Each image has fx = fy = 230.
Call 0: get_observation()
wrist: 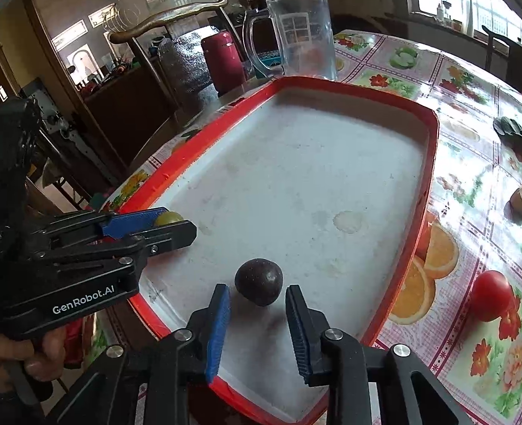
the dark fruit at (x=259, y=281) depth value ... 4.5 in
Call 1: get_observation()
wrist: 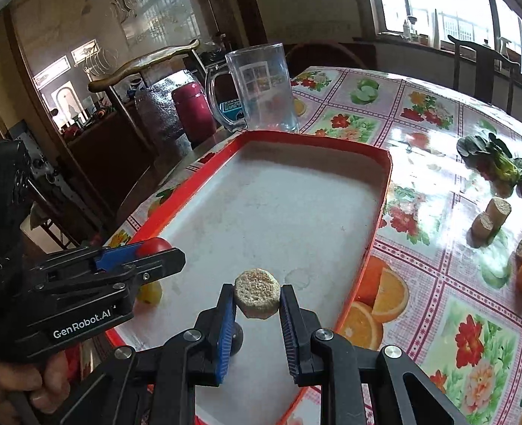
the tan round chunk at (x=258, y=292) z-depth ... 4.1 in
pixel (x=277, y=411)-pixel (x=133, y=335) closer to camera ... pixel (x=277, y=411)
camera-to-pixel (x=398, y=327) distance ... 5.1 in
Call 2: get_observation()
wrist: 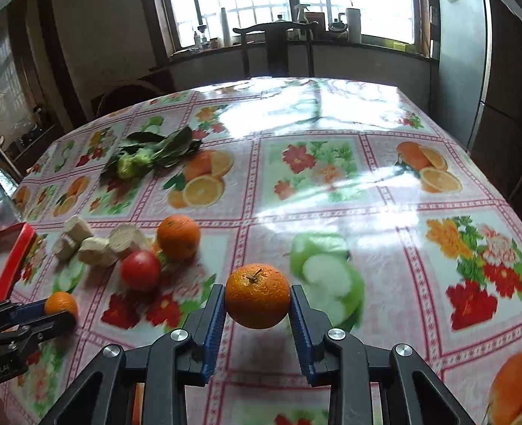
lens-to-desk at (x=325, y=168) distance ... 8.7 in
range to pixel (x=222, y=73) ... 49.3 in
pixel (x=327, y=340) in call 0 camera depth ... 2.8 in
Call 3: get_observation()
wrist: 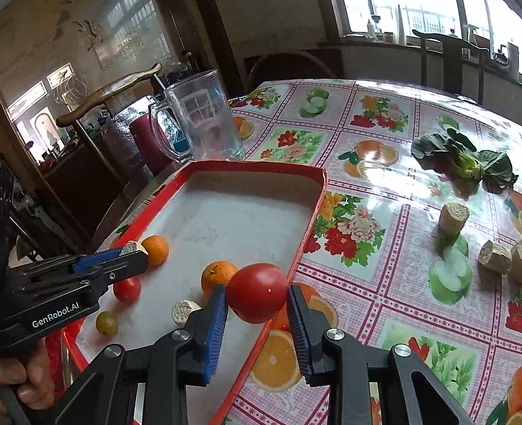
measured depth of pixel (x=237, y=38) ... 55.1 in
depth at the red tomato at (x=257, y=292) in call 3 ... 4.1 in
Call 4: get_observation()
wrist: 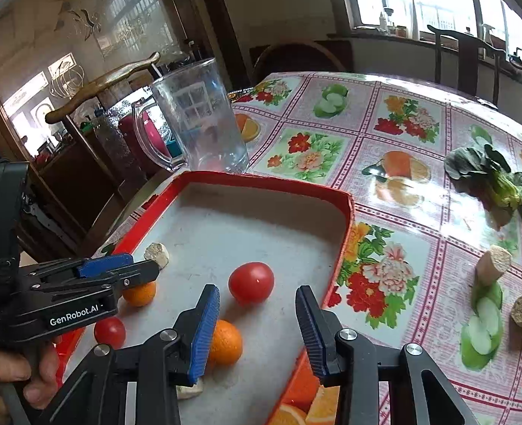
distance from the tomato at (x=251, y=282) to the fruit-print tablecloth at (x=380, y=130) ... 10.3 in
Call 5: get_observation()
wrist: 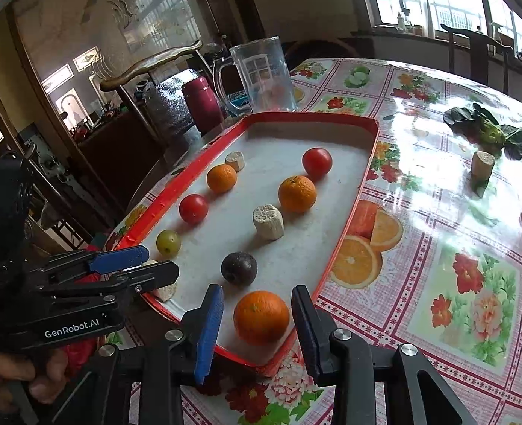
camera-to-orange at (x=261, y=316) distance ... 4.9 in
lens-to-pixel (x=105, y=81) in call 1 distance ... 18.9 in
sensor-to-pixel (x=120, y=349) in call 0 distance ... 2.4 in
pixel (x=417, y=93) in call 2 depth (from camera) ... 43.9 in
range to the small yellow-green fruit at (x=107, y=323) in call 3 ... 6.7 in
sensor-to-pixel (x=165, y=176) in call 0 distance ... 8.0 in
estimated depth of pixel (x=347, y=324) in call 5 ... 5.3 in
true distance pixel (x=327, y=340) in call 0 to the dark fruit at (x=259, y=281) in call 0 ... 2.0 in
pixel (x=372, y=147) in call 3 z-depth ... 11.6 in
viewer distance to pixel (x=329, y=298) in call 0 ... 5.0 in
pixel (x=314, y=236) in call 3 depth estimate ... 8.7 in
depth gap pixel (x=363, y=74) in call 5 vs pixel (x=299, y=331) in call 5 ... 11.5 in
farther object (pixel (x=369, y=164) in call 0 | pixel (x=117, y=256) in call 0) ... pixel (x=369, y=164) in call 0
